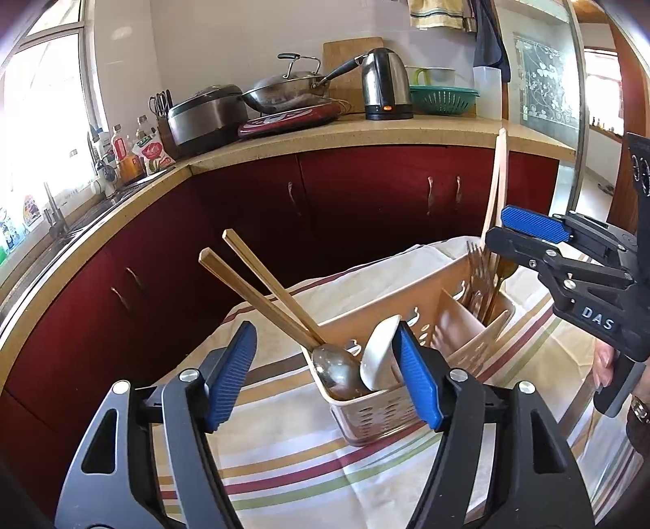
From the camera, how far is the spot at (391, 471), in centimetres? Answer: 17.1
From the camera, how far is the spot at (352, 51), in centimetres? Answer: 75.1
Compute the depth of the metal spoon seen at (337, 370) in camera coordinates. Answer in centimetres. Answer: 13.2
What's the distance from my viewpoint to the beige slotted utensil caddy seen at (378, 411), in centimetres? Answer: 13.7
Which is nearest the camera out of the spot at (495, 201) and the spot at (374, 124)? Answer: spot at (495, 201)
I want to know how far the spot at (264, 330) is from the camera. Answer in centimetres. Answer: 36.3
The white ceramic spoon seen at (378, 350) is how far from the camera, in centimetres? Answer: 11.1
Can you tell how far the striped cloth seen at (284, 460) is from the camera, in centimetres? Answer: 19.5
